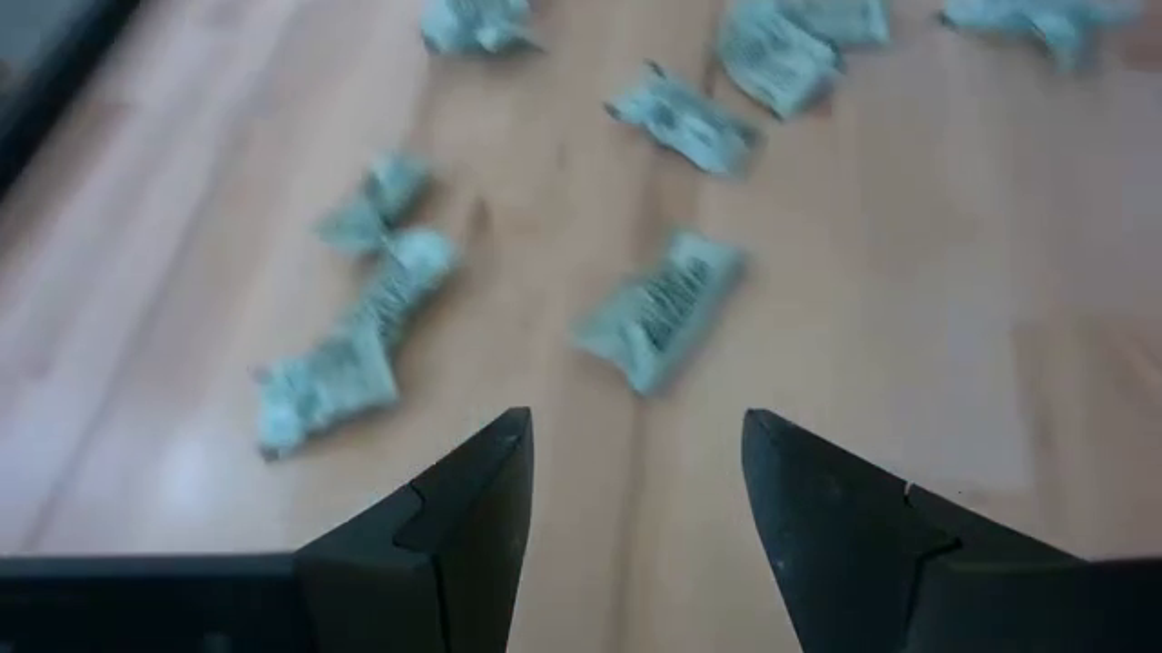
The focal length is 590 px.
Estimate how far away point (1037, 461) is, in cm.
14.6
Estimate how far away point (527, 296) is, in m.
0.203
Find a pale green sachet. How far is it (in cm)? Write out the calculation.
Pixel: (643, 332)
Endpoints: (612, 363), (730, 245)
Apparent size = √((730 - 612)² + (363 - 245)²) = 167 px
Real size ≈ 5.4 cm
Depth = focal length × real size / apparent size = 590 × 5.4 / 167 = 19.1 cm
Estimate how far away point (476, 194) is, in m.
0.230
